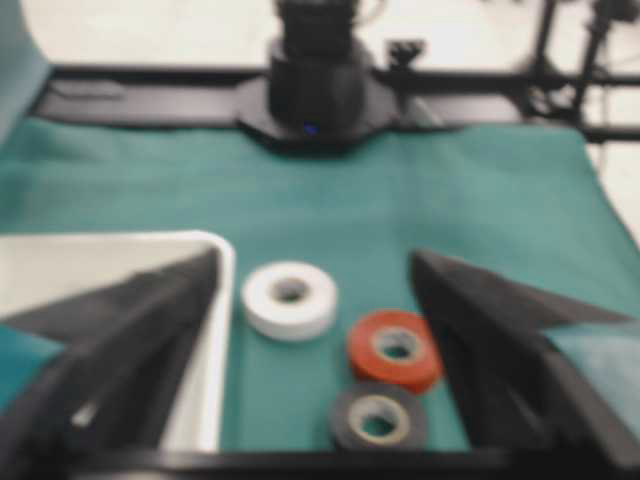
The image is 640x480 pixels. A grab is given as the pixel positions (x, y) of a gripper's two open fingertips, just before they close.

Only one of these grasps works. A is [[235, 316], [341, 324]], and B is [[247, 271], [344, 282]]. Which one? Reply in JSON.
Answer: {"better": "A", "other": "slips"}

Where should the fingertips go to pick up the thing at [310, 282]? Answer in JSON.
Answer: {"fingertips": [[237, 304], [342, 303]]}

